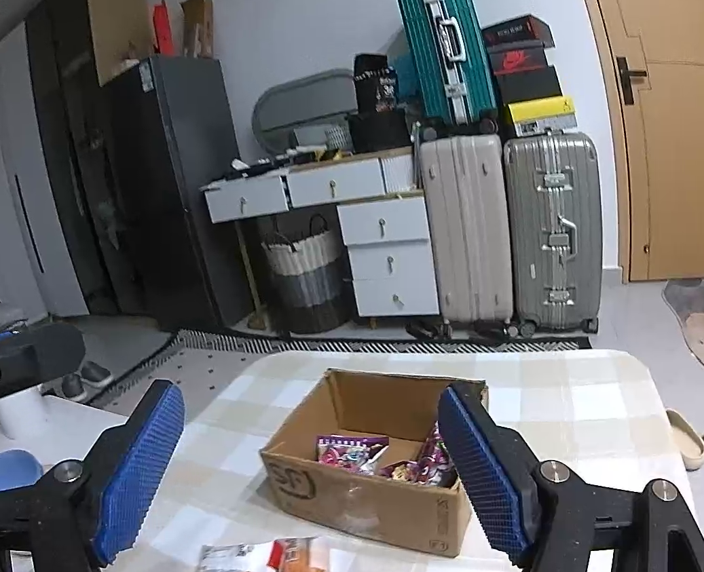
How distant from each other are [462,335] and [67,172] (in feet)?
8.989

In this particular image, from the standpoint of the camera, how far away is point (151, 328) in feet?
8.110

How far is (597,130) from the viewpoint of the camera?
5.950ft

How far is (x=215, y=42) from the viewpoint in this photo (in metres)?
2.172

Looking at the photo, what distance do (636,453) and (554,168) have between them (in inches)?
49.92

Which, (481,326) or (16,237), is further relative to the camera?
(16,237)

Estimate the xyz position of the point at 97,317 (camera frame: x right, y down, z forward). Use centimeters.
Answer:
(-198.6, 25.9, 281.7)

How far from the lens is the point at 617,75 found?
1689 mm

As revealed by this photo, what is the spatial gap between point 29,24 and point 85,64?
959 millimetres

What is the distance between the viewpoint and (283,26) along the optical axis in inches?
80.16

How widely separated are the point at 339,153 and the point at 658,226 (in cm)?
186.5

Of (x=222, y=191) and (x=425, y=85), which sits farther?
(x=222, y=191)

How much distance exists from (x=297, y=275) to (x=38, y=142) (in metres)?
2.377

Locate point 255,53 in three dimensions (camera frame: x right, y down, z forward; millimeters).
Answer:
(-543, -1381, 2135)

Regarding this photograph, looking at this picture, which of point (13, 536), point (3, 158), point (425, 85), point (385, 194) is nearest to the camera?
point (13, 536)

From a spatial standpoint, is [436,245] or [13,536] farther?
[436,245]

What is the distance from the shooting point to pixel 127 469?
0.075 metres

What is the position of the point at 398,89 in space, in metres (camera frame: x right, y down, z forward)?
(0.208, -0.819, 1.602)

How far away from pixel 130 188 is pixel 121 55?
3.028ft

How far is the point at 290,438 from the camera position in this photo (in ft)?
1.390

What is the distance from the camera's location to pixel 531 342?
1.615 meters

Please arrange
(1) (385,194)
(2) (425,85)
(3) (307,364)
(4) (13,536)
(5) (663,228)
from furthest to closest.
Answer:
(5) (663,228), (1) (385,194), (2) (425,85), (3) (307,364), (4) (13,536)

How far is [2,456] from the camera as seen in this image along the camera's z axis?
471mm
